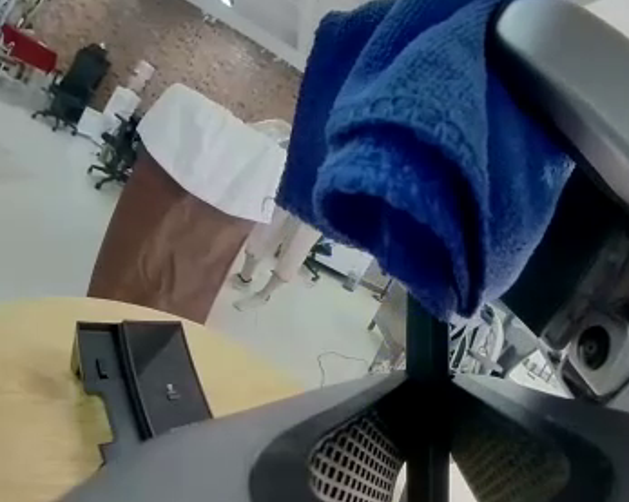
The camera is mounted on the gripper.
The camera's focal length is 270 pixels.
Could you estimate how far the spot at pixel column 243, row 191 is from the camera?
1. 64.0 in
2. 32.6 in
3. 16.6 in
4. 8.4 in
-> 2
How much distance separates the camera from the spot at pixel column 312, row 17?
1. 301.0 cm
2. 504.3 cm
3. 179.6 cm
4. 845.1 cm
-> 1
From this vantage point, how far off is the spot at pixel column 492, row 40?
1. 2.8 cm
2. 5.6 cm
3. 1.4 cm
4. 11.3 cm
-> 2
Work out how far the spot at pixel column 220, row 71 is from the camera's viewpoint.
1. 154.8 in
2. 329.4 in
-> 1
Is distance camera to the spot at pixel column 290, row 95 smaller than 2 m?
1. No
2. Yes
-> 1
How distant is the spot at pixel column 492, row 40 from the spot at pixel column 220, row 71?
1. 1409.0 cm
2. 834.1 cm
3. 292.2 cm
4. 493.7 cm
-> 4
